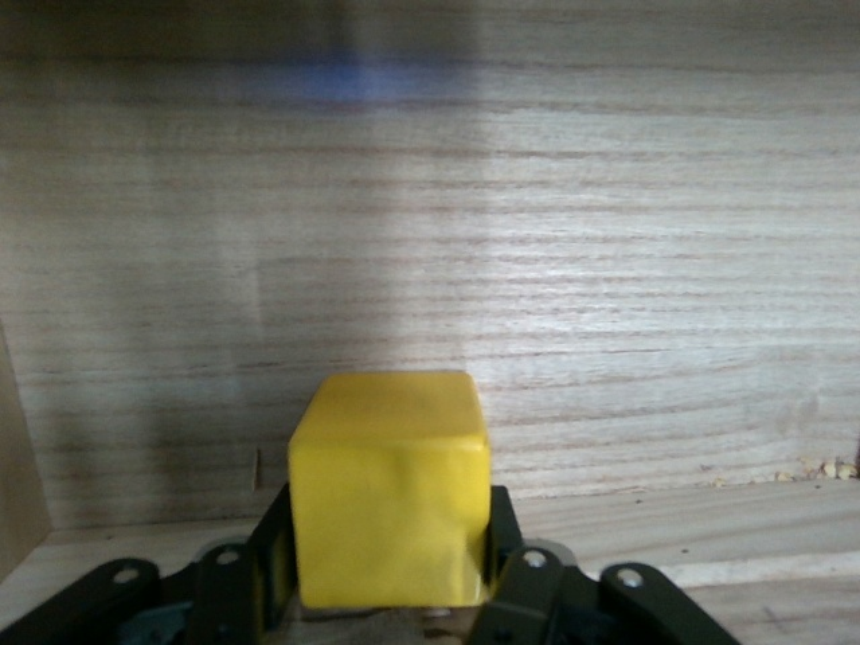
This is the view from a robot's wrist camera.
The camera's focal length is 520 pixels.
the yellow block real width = 5 cm
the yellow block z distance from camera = 13 cm
